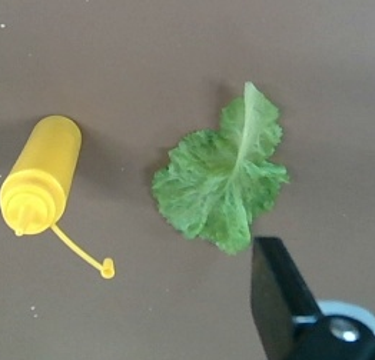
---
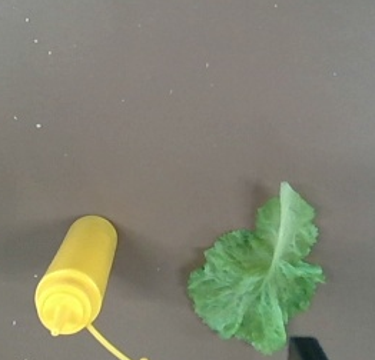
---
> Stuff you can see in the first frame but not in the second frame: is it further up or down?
down
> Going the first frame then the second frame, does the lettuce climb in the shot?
no
